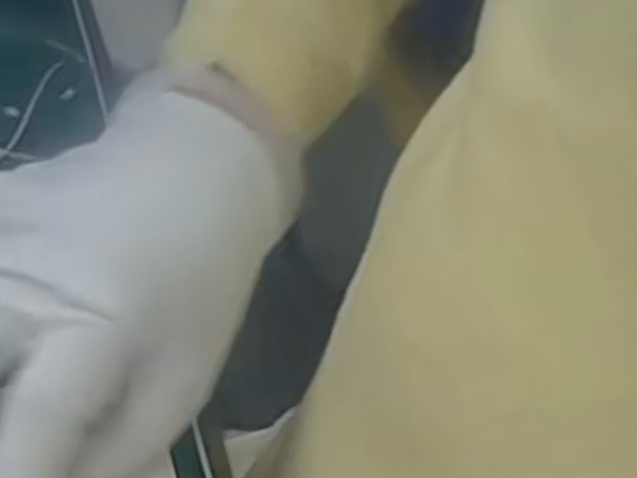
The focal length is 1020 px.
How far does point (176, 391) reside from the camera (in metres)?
0.287

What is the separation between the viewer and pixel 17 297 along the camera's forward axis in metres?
0.259

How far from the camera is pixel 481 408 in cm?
22.2

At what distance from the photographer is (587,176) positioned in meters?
0.211

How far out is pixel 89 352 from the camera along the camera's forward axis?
0.843 ft

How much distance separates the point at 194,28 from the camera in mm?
355

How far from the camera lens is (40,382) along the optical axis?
25.4 cm
